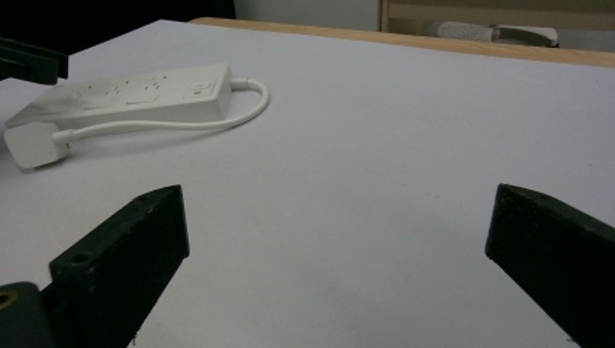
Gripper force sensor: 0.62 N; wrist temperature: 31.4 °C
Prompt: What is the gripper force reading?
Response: The gripper force reading is 0.62 N.

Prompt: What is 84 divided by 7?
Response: It's 12.

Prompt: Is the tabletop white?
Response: Yes, it is white.

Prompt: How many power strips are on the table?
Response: Just one.

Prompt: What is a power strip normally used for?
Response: It is used to plug several electrical devices into one wall outlet.

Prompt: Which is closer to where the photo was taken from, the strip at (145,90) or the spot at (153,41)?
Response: Pretty sure it's the strip at (145,90).

